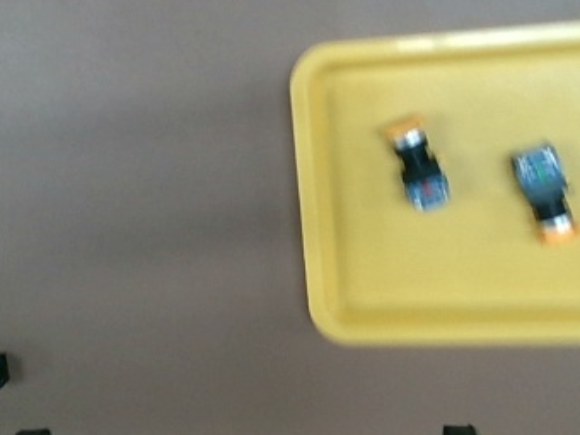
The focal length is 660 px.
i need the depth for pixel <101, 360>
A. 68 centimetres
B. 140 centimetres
A.
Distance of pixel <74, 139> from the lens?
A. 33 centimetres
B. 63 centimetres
B.
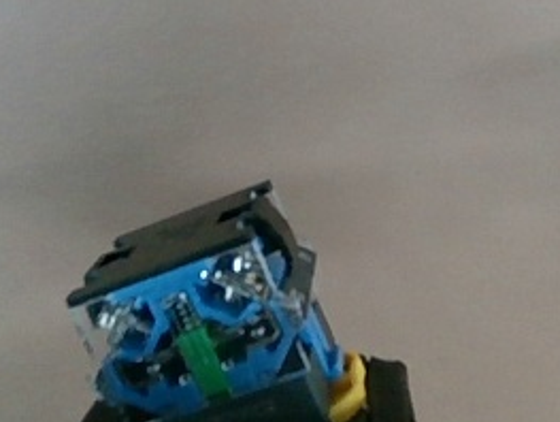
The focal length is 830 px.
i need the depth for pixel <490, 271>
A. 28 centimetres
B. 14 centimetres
A.
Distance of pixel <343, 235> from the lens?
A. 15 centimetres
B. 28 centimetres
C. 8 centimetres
B.
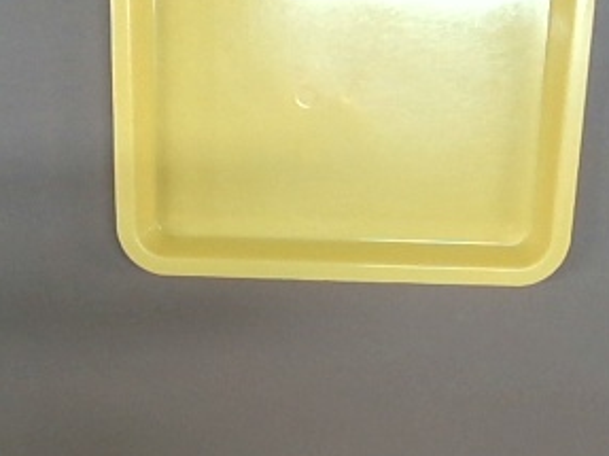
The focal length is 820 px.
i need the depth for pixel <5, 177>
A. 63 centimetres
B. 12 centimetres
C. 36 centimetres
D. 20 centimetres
A.
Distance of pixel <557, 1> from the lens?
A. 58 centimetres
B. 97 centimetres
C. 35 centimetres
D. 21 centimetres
A.
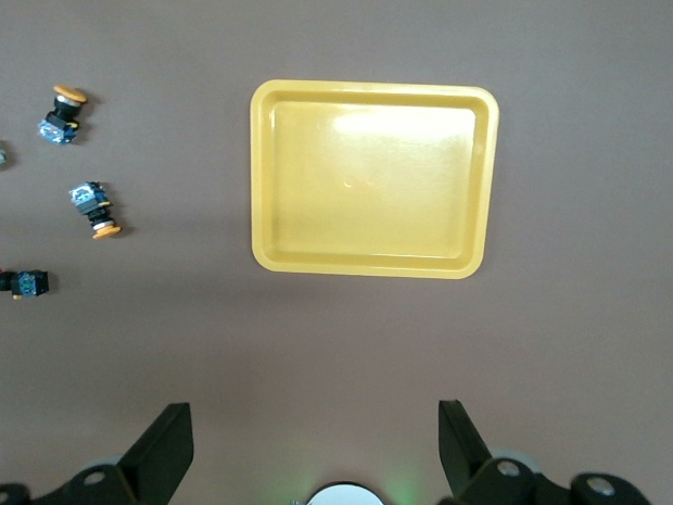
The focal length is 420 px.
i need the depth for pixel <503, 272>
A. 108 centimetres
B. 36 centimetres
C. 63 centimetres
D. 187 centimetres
C.
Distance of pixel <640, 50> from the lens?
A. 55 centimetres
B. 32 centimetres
A.
